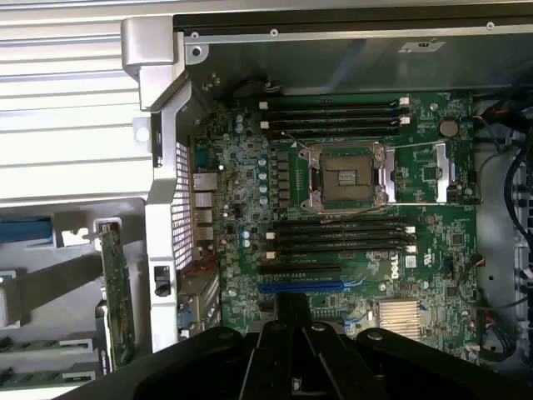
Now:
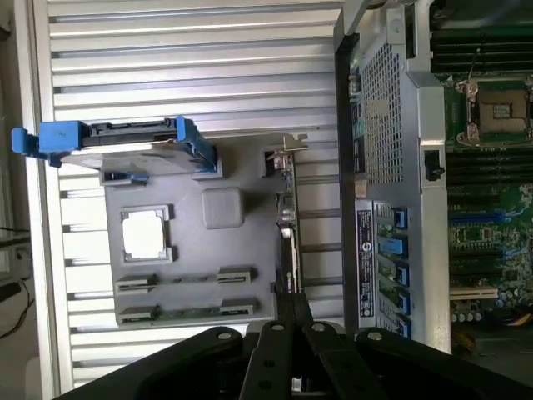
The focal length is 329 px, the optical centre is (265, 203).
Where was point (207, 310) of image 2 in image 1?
[53, 376]
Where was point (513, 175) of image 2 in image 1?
[358, 242]
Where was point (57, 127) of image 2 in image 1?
out of view
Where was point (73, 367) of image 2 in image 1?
out of view
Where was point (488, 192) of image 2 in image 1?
[334, 260]
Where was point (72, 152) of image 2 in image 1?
out of view
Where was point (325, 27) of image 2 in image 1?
hidden
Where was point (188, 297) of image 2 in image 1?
[41, 360]
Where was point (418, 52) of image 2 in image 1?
[165, 160]
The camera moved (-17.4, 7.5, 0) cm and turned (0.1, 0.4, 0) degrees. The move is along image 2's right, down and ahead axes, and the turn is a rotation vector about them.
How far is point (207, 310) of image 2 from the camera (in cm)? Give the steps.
Same point in image 1: (53, 376)
Lens distortion: small
Corrected for the turn = (53, 376) rotated by (-0.1, -0.4, 0) degrees = (50, 378)
Disparity in x = 50 - 207 = -157 px
Pixels from centre = 50 - 265 = -215 px
Depth = (focal length * move right - pixels from centre * move ahead) / disparity = (329 * (-17.4) - (-215) * 0) / (-157) = (-5724.6 - 0) / (-157) = -5724.6 / (-157) = 36.5 cm
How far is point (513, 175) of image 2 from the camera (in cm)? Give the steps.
Same point in image 1: (358, 242)
Lens distortion: small
Corrected for the turn = (358, 242) rotated by (-0.1, -0.4, 0) degrees = (356, 243)
Disparity in x = 356 - 513 = -157 px
Pixels from centre = 356 - 265 = 91 px
Depth = (focal length * move right - pixels from centre * move ahead) / disparity = (329 * (-17.4) - 91 * 0) / (-157) = (-5724.6 - 0) / (-157) = -5724.6 / (-157) = 36.5 cm
